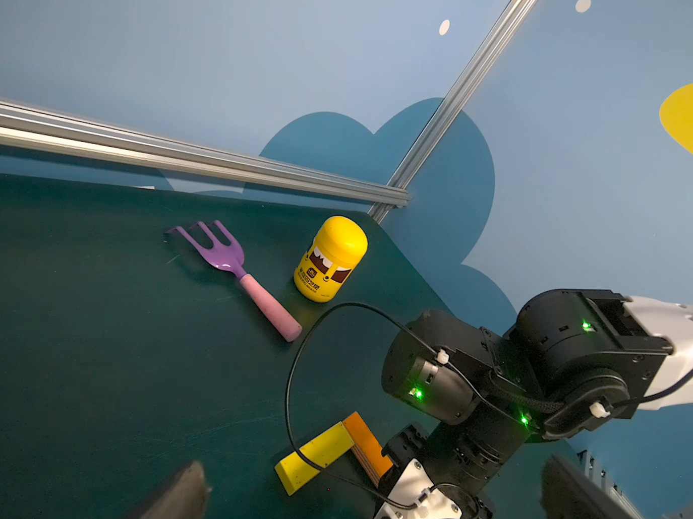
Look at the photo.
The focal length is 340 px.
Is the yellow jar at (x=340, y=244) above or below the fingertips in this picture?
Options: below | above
above
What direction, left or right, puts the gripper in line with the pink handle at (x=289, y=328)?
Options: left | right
left
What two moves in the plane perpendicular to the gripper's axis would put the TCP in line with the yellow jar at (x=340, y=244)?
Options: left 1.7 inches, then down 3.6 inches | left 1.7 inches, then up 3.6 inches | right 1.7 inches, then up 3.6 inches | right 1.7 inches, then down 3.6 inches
left 1.7 inches, then down 3.6 inches
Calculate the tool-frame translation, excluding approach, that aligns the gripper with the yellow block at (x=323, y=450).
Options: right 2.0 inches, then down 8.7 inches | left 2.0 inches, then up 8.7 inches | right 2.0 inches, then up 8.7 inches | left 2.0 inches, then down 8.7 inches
left 2.0 inches, then down 8.7 inches
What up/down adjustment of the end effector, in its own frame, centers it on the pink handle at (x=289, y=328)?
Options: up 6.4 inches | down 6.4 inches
down 6.4 inches
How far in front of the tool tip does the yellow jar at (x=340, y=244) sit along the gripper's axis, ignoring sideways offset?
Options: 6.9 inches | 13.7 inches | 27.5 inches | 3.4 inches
13.7 inches
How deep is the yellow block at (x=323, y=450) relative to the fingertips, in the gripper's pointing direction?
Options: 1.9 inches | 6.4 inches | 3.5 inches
6.4 inches
